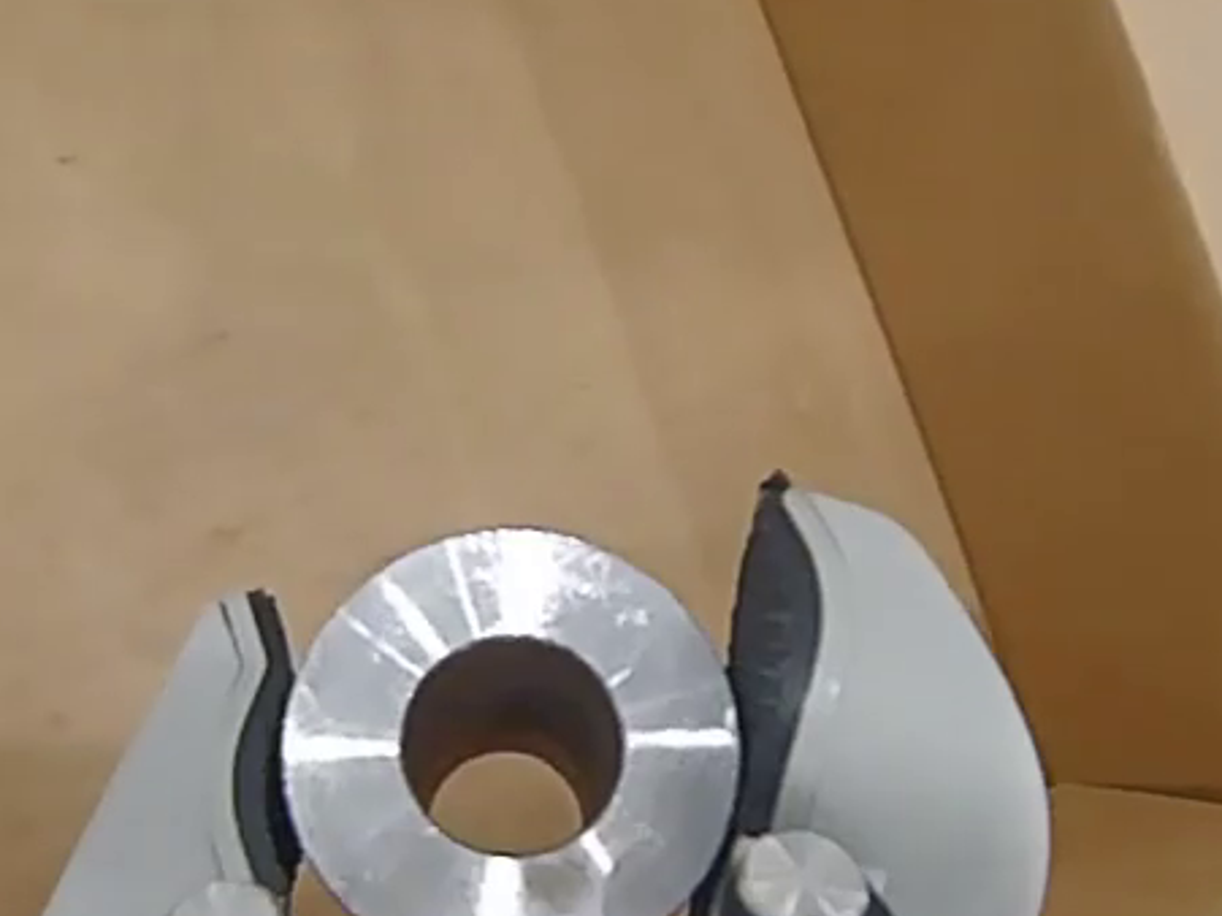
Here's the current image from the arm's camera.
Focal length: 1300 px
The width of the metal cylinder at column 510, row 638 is thirty-eight millimetres.
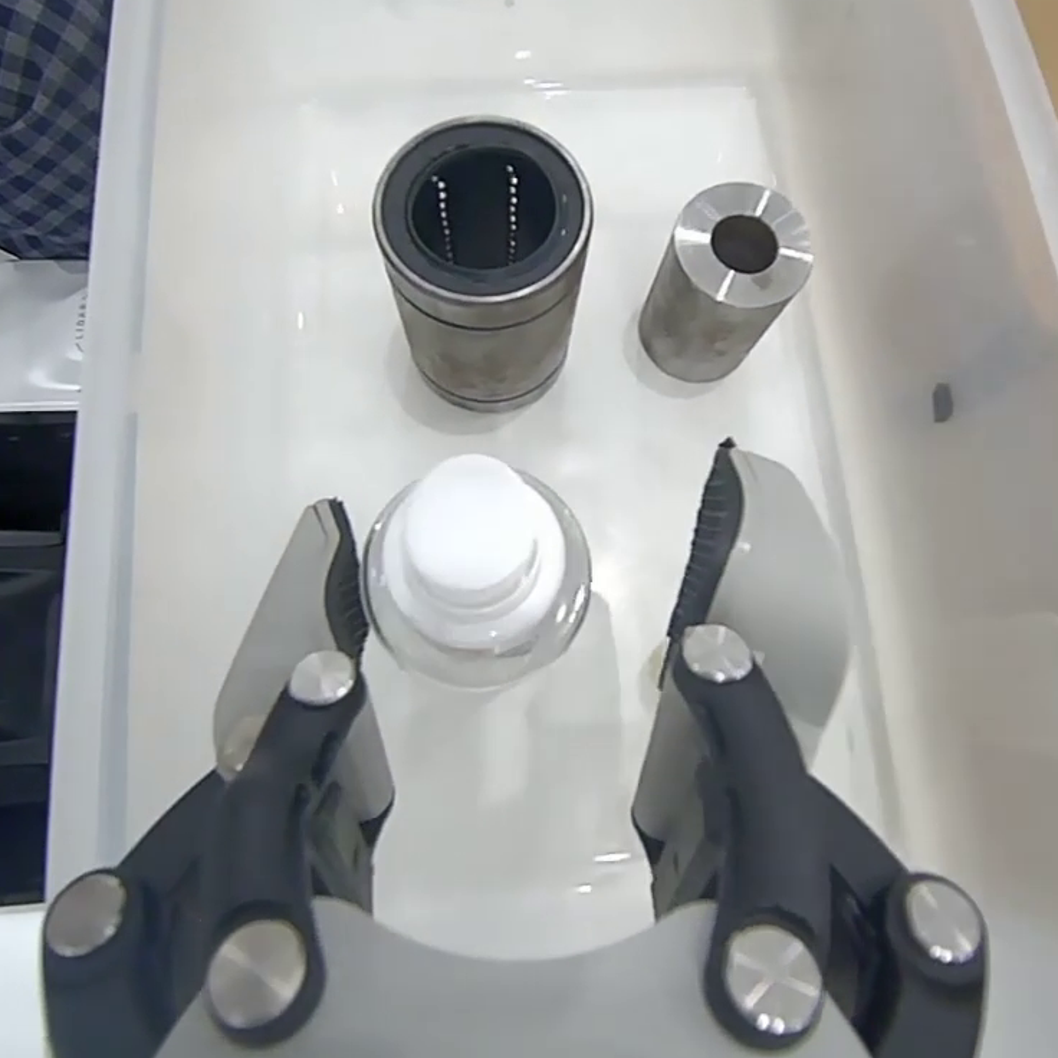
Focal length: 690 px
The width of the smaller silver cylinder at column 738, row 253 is thirty-five millimetres.
